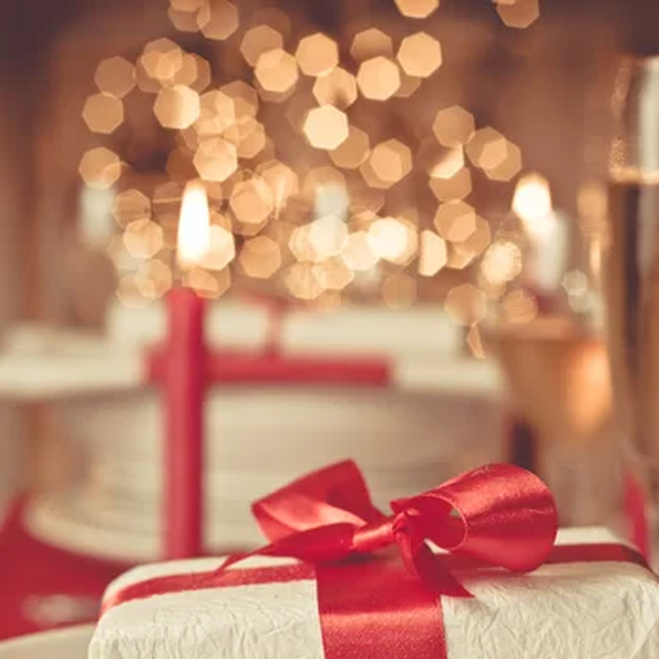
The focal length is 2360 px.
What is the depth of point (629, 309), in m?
0.912
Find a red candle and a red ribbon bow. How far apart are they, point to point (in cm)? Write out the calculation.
Red candle: pixel (186, 389), depth ≈ 99.8 cm
Red ribbon bow: pixel (415, 523), depth ≈ 70.8 cm
Offset across the image ≈ 11.1 cm
Depth offset = 99.8 − 70.8 = 29.0 cm
Total distance = √(offset across the image² + depth offset²) = √(11.1² + 29.0²) = 31.1 cm
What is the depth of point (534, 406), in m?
1.274
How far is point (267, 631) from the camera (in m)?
0.682
